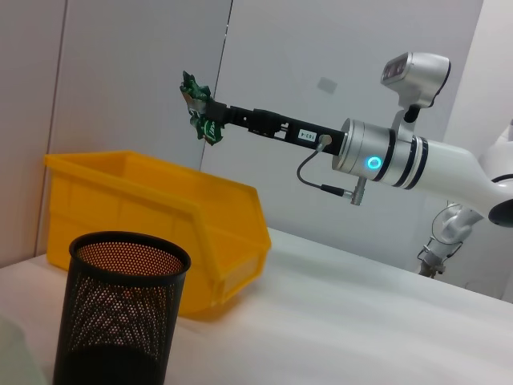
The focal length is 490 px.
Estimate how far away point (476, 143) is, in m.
2.337
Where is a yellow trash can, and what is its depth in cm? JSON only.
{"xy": [160, 213], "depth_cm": 46.7}
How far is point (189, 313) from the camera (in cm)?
48.2
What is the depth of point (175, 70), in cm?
74.2
